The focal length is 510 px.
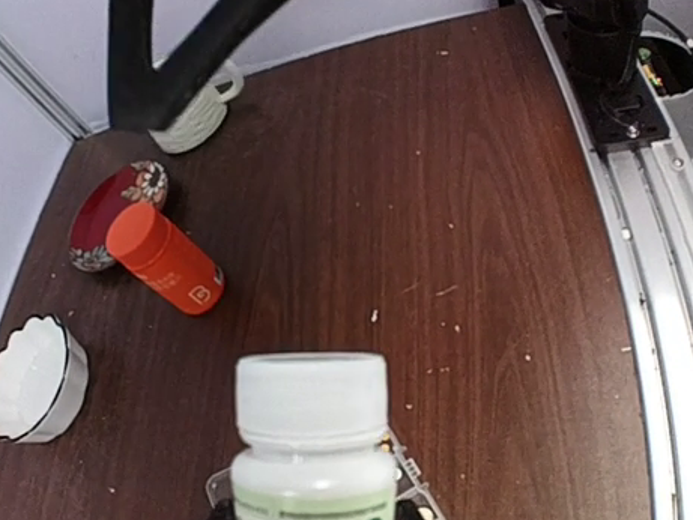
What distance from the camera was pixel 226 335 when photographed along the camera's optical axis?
0.42m

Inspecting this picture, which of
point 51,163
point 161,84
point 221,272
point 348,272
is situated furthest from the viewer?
point 51,163

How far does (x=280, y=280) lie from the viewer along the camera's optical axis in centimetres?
43.0

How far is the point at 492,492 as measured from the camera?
0.28 metres

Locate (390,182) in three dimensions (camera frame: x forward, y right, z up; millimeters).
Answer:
(444, 39, 68)

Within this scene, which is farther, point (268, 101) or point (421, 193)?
point (268, 101)

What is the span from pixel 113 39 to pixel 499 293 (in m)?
0.30

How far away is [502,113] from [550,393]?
258 mm

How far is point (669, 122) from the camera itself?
0.36 m

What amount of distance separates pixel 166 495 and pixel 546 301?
0.33 m

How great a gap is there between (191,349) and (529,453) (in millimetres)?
289

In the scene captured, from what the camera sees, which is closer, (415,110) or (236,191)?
(415,110)

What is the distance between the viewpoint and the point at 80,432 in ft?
1.38

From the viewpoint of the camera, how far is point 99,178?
0.64 meters

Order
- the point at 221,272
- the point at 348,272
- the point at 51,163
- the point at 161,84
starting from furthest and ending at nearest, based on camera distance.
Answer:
the point at 51,163, the point at 221,272, the point at 348,272, the point at 161,84

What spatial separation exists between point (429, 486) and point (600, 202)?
9.59 inches

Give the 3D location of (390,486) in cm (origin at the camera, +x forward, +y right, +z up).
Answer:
(7.7, 0.7, -3.7)

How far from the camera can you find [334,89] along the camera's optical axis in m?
0.54

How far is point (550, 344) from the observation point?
32.0cm

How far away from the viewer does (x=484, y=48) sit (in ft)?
1.61

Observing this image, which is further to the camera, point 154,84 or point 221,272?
point 221,272

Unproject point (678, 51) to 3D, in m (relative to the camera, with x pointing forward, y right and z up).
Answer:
(0.397, 0.329, 0.202)

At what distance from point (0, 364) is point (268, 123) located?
40.7 centimetres
